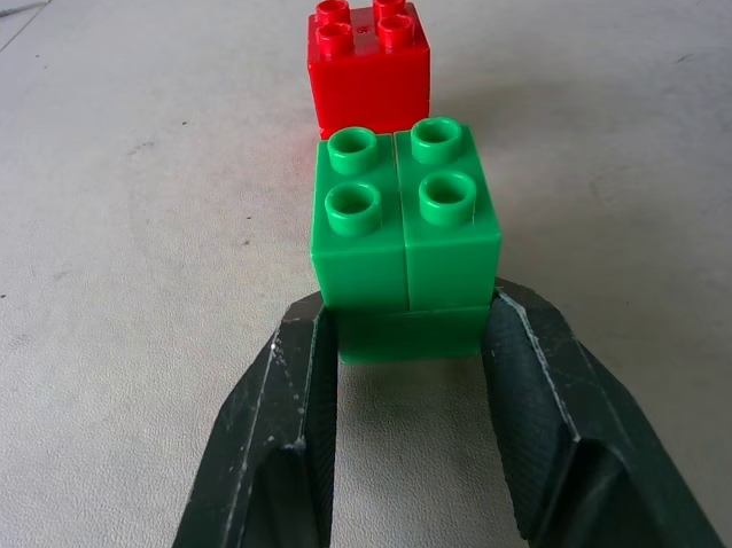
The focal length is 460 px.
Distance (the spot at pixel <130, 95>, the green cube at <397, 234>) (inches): 7.0
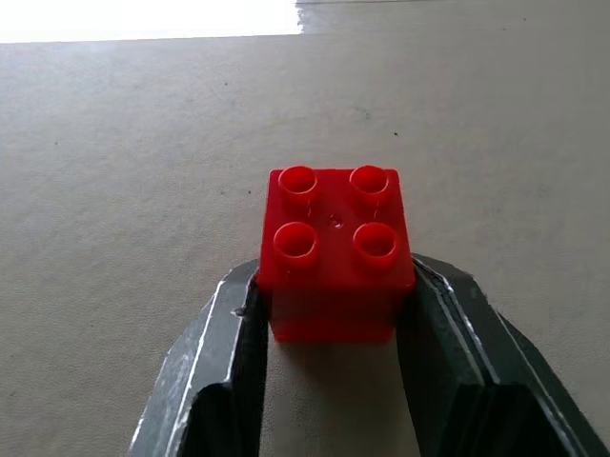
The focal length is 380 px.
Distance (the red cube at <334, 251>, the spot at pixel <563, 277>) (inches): 3.0
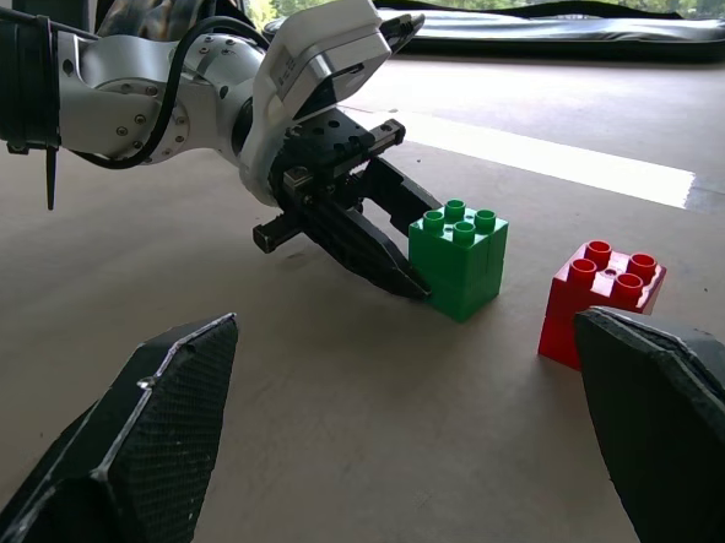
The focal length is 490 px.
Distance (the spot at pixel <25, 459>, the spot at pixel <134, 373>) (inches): 5.6
